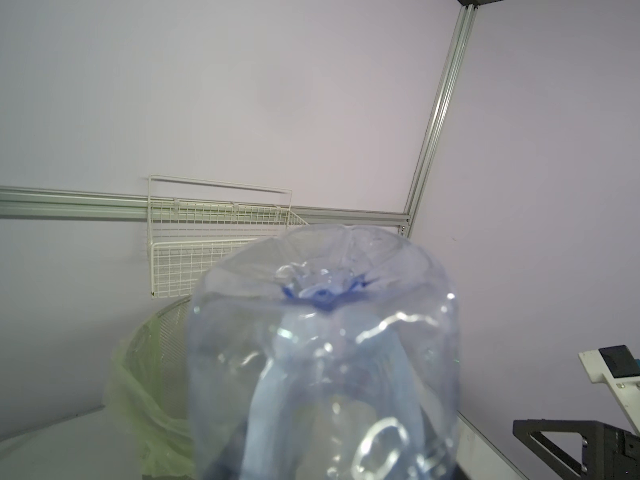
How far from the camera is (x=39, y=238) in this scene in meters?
0.438

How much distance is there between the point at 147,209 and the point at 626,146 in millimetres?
865

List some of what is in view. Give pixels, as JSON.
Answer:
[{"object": "bottle", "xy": [324, 353]}]

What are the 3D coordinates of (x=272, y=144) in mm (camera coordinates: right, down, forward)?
(-96, -186, 564)

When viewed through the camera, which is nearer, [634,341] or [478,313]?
[634,341]

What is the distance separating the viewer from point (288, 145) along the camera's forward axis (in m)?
0.581

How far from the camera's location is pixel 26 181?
40.6 centimetres

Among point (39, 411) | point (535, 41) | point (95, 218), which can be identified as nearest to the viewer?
point (95, 218)

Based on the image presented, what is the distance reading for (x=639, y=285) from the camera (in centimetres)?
46.0

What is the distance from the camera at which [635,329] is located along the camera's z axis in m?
0.465

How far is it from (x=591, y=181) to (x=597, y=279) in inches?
7.26

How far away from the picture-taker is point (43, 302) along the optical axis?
46.9 cm

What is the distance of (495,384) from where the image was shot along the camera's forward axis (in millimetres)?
671

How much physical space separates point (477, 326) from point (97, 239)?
0.857m

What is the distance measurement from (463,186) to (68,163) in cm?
83.0

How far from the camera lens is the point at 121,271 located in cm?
51.2

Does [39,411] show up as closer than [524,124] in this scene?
Yes

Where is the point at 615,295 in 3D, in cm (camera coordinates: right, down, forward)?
(57.1, 9.9, 48.5)
